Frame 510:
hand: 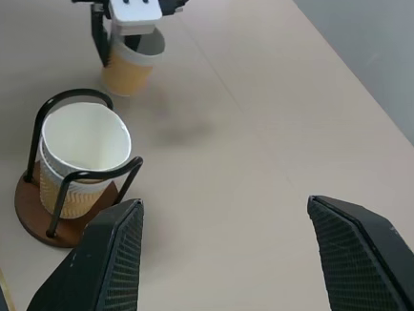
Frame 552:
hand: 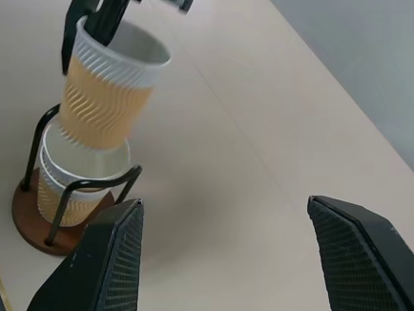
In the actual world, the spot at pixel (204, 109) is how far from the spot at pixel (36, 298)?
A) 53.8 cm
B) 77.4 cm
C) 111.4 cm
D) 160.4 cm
A) 53.8 cm

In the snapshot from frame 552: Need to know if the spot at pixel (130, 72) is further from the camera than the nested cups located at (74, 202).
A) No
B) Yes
A) No

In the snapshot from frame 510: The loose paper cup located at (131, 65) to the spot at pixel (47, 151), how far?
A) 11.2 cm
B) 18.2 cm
B) 18.2 cm

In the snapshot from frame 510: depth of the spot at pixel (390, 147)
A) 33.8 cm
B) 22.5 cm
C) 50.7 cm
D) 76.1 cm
D) 76.1 cm

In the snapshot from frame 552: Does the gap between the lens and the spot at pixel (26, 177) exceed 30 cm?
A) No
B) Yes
B) Yes

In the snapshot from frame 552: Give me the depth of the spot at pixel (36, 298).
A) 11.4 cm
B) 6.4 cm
B) 6.4 cm

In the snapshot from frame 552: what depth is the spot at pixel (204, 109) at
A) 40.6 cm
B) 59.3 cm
B) 59.3 cm

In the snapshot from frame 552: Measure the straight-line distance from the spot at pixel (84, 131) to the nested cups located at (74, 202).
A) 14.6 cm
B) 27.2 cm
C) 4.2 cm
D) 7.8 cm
D) 7.8 cm

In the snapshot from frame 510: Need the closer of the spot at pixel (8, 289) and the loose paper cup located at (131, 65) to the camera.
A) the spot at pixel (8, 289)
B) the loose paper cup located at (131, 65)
A) the spot at pixel (8, 289)

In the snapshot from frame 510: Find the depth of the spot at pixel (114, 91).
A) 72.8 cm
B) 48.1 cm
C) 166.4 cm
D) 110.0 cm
B) 48.1 cm

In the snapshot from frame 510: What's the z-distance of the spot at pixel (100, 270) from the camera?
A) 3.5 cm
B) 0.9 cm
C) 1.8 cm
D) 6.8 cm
D) 6.8 cm

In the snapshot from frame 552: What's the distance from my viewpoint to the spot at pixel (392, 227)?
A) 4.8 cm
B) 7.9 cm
B) 7.9 cm

